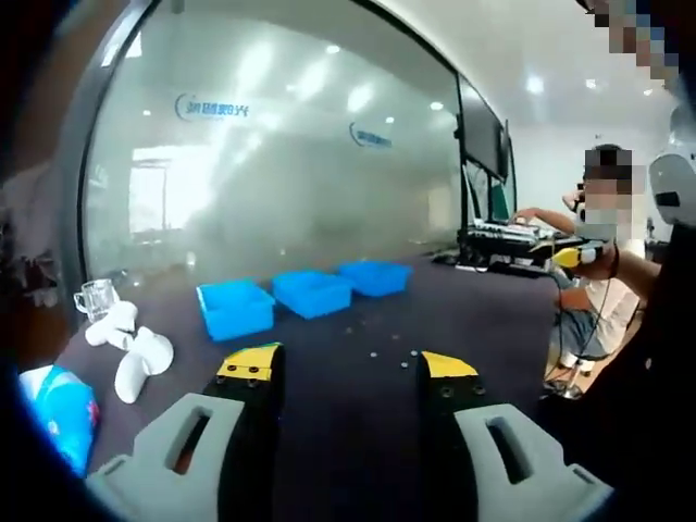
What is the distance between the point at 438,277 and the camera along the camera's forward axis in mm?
683

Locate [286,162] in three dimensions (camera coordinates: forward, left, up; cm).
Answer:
(67.4, 21.5, 28.7)

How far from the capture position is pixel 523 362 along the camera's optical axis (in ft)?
0.73

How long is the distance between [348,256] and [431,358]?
2.595ft

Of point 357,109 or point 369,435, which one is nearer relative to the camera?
point 369,435

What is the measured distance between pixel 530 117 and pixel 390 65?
280.7cm

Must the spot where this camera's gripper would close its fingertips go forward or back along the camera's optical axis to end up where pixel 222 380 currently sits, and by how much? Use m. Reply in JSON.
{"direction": "back", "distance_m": 0.055}

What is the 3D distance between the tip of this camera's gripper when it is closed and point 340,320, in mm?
294

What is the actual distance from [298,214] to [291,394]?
0.60m

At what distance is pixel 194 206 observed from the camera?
519mm

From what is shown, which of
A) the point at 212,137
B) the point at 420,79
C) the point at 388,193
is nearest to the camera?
the point at 212,137

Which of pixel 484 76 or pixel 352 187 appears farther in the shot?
pixel 484 76

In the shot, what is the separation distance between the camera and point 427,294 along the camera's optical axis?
54.4cm

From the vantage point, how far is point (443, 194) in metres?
1.31

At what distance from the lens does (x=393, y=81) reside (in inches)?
36.61

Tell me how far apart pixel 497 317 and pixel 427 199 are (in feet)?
3.05

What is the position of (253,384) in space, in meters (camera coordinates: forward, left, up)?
(0.072, 0.038, -0.050)

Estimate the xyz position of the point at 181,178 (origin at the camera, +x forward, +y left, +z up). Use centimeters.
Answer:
(48.2, 47.8, 20.5)

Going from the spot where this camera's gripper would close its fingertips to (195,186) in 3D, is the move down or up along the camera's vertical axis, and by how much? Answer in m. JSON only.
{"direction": "up", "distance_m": 0.235}

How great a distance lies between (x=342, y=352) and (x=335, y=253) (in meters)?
0.56

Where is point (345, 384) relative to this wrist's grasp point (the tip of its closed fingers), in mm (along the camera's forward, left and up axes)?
(109, 8, -99)

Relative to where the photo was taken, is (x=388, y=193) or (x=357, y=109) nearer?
(x=357, y=109)

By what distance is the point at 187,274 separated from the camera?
52.6 cm

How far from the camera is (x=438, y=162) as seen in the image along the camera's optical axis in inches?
49.25

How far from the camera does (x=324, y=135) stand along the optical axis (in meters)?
0.74

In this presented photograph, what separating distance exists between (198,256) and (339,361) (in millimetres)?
512

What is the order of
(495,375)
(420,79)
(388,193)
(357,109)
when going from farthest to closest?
(420,79), (388,193), (357,109), (495,375)
